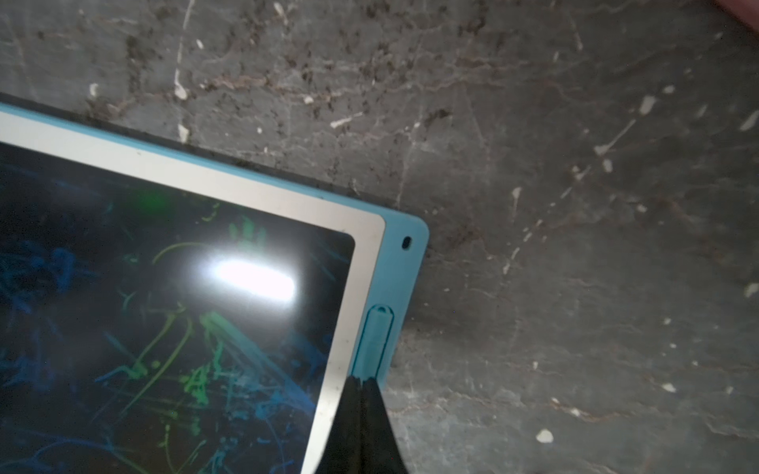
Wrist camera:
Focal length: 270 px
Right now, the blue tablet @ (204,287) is 0.070 meters from the gripper tips.
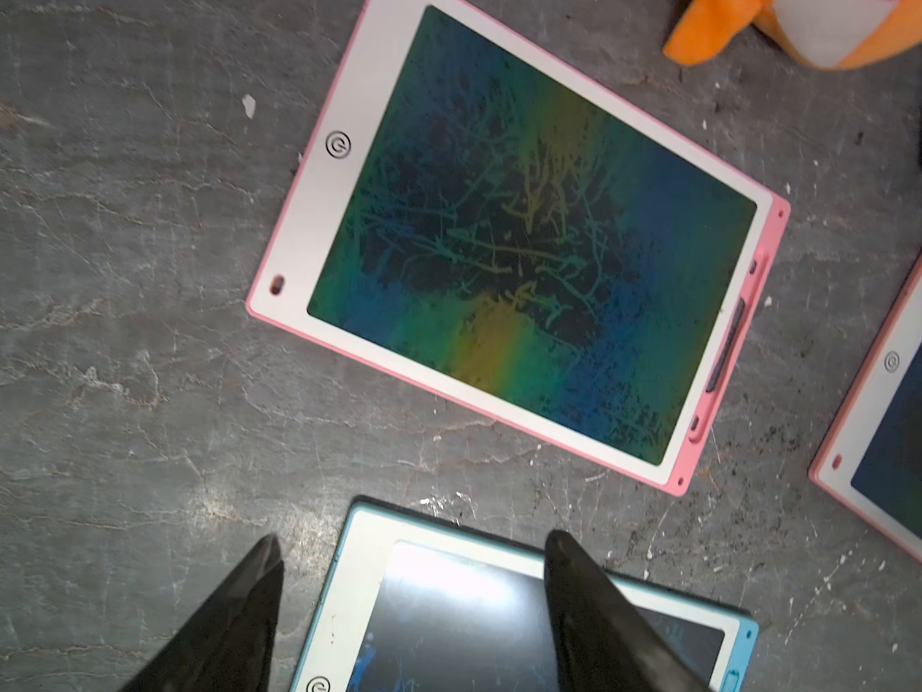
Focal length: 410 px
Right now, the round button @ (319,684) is 0.192 meters from the gripper tips.
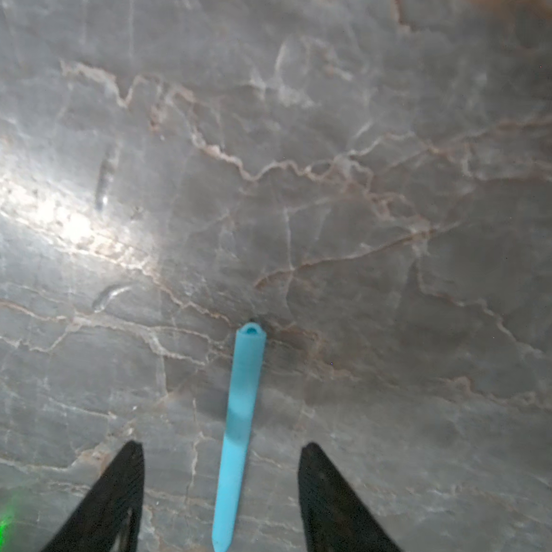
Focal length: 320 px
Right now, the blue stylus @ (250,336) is 0.034 meters from the gripper tips.
